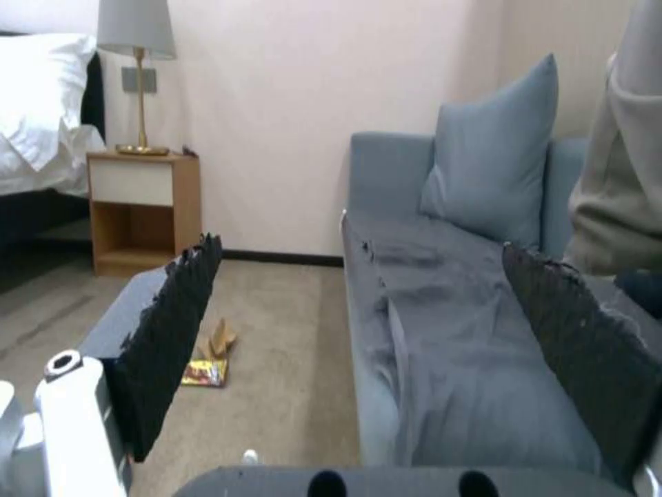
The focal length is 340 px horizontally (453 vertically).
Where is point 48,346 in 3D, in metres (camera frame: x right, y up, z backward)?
(-0.923, -0.234, -1.086)

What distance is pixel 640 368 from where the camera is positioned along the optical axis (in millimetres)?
70

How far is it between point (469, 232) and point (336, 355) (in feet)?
2.094

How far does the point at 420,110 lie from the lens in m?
1.837

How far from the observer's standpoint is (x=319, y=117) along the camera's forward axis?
184.5cm

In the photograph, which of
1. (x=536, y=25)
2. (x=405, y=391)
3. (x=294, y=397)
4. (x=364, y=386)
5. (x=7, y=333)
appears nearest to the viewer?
(x=405, y=391)

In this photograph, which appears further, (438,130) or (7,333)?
(438,130)

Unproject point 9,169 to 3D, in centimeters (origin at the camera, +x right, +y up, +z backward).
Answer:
(-114.0, 21.5, -118.4)

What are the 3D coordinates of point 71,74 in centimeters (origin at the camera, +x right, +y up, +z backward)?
(-127.6, 64.6, -163.1)

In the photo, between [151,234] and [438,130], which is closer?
[438,130]

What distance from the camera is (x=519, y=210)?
1151mm

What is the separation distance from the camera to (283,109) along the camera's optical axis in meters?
1.836

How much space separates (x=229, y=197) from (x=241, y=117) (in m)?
0.337

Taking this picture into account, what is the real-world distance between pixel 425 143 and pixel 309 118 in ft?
2.061

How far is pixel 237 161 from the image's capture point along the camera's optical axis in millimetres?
1880

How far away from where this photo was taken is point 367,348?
0.517 meters

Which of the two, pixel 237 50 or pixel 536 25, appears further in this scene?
pixel 237 50

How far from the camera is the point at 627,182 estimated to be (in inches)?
21.40

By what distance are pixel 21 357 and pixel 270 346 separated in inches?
29.94

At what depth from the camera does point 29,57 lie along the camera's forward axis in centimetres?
153.8

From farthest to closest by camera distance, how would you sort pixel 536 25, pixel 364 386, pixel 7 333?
pixel 536 25
pixel 7 333
pixel 364 386

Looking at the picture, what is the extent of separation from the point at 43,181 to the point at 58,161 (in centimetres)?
7.8

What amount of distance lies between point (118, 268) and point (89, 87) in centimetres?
74.9
